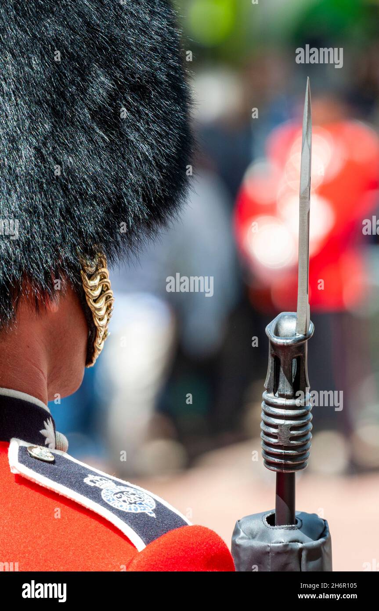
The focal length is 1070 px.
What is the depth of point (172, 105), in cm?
91.9
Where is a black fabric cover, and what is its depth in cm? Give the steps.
Pixel: (281, 543)
Endpoints: (232, 543), (330, 545)
Span in pixels = sqrt((330 - 232)^2 + (545 - 543)^2) = 98 px
True span ≈ 6.9 cm
Distance = focal length * true span / span in pixels = 1070 * 6.9 / 98 = 75.3 cm
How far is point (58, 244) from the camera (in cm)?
81.6
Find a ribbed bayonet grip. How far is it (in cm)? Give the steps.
Pixel: (285, 399)
Endpoints: (285, 471), (287, 313)
Span in pixels = sqrt((287 - 285)^2 + (471 - 313)^2) = 158 px
True span ≈ 11.1 cm
Distance = focal length * true span / span in pixels = 1070 * 11.1 / 158 = 75.2 cm
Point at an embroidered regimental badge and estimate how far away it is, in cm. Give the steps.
Pixel: (123, 496)
Endpoints: (84, 478), (155, 515)
Span in pixels = sqrt((155 - 84)^2 + (515 - 478)^2) = 80 px
True span ≈ 5.8 cm
Distance = focal length * true span / span in pixels = 1070 * 5.8 / 80 = 77.6 cm
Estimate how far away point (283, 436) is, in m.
0.749
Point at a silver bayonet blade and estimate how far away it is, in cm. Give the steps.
Pixel: (305, 220)
Endpoints: (301, 333), (307, 79)
Span in pixels = sqrt((307 - 301)^2 + (333 - 79)^2) = 254 px
True span ≈ 17.7 cm
Distance = focal length * true span / span in pixels = 1070 * 17.7 / 254 = 74.6 cm
